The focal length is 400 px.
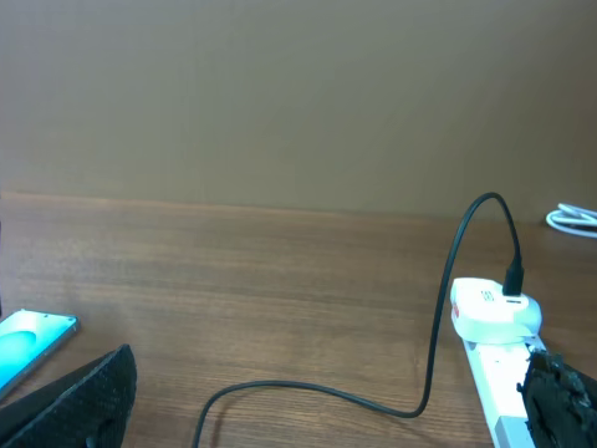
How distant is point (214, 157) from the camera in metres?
0.631

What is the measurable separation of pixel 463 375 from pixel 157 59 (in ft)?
1.809

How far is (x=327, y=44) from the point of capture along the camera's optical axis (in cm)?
54.1

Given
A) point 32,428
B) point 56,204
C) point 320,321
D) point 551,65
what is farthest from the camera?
point 56,204

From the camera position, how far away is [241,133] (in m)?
0.610

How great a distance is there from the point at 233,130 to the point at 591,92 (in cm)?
50.8

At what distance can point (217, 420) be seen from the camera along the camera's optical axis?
0.983ft

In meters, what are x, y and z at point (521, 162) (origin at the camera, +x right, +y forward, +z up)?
(0.332, 0.572, 0.091)

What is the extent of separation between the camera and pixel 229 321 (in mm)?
400

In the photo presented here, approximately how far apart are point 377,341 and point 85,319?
11.07 inches

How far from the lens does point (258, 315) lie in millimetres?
407

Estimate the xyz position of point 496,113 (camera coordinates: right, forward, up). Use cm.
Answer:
(28.2, 54.9, 15.6)

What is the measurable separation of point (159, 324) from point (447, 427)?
0.887 ft

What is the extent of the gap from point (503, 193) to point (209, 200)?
0.462 meters

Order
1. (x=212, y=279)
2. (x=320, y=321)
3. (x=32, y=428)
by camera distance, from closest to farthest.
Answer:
(x=32, y=428)
(x=320, y=321)
(x=212, y=279)

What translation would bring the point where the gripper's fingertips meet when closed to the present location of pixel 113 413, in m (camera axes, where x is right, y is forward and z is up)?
(-0.047, -0.006, -0.006)

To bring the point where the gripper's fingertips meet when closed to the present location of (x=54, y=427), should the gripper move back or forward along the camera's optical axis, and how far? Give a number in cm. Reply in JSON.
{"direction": "back", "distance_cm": 2.3}

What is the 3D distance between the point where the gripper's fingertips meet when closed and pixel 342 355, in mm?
277

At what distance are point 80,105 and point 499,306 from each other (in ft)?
2.051

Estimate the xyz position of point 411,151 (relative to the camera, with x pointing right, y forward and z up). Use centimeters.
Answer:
(16.8, 58.8, 10.8)

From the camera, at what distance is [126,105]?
0.614m

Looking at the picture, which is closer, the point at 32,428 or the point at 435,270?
the point at 32,428

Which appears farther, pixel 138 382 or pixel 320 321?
pixel 320 321

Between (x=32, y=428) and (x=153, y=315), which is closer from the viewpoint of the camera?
(x=32, y=428)

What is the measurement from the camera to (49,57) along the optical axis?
1.964ft

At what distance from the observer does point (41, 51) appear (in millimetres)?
597

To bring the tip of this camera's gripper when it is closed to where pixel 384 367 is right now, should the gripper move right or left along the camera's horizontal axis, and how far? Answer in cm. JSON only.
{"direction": "right", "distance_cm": 6.7}
